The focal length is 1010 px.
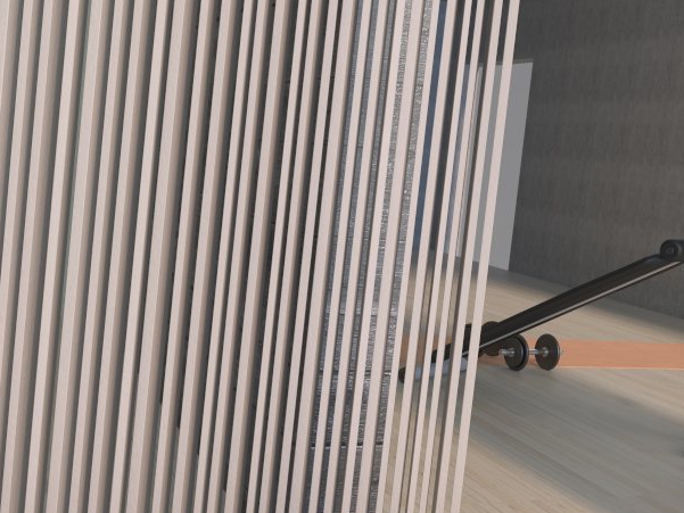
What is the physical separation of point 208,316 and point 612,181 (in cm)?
709

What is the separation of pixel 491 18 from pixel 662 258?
2.20 metres

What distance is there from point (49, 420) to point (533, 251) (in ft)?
26.5

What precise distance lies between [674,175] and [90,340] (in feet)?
22.0

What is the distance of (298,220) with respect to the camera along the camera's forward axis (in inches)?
63.1

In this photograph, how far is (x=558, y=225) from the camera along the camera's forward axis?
8.93 m

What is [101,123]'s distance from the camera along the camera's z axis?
1490mm

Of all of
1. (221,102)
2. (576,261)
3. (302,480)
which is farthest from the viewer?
(576,261)

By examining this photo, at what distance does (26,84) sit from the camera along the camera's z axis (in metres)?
1.42

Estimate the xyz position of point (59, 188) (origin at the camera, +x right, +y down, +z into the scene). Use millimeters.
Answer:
(-395, -96, 1450)

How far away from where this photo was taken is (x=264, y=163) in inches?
61.1

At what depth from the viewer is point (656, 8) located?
7.81m

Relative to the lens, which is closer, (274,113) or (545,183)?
(274,113)

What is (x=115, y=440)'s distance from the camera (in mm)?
1580

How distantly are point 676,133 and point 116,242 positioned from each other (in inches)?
264

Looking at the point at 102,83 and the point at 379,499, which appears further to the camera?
the point at 379,499

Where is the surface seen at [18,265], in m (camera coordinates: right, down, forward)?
(-0.46, 0.01, 1.47)

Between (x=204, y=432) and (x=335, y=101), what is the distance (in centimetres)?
55

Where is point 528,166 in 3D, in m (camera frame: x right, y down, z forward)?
(1.77, -0.85, 9.46)

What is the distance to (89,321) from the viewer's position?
149 cm

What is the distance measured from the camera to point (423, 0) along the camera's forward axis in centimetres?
164

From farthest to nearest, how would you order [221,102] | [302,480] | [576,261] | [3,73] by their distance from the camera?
[576,261]
[302,480]
[221,102]
[3,73]

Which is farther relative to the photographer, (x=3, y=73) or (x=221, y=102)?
(x=221, y=102)
